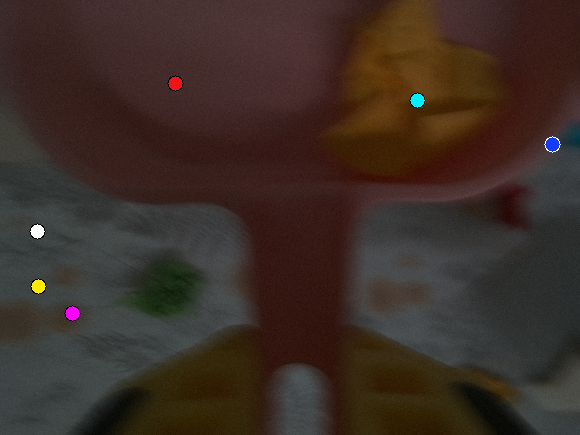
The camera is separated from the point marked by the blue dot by 7.9 cm.
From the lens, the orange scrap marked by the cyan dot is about 10.3 cm away.
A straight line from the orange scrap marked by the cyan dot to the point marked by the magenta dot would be 35.8 cm long.
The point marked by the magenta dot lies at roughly 33.1 cm from the camera.
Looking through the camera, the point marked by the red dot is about 11.1 cm away.
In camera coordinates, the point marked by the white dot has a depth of 33.7 cm.
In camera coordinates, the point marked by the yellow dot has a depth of 32.9 cm.
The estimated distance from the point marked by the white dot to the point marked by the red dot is 31.3 cm.
